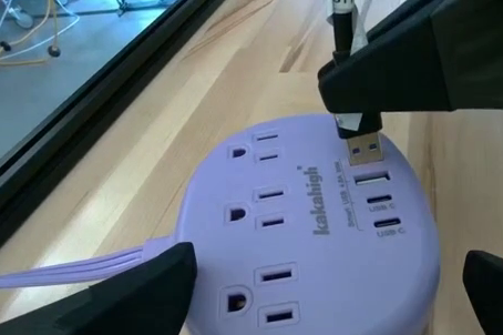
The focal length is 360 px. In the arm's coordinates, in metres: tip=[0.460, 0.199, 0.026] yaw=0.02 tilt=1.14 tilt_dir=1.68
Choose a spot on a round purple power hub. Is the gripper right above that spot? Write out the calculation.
Round purple power hub: at (310, 231)
Spot straight below the gripper: (333, 265)
Offset right in the picture ≈ -0.006 m
Offset up in the picture ≈ 0.010 m
Picture right, in the arm's axes = (cos(yaw), sin(yaw)) = (cos(0.02), sin(0.02)) = (1.000, 0.020)
Picture up, in the arm's axes = (-sin(yaw), cos(yaw)) = (-0.020, 1.000)
Move = offset right · picture right + offset up · picture up = -0.006 · (1.000, 0.020) + 0.010 · (-0.020, 1.000) = (-0.006, 0.010) m
Target = tip + move = (0.460, 0.199) + (-0.006, 0.010) = (0.454, 0.209) m
Distance to move = √((-0.006)² + 0.010²) = 0.012 m
Lined up (within 0.02 m)? 0.012 < 0.02, so yes
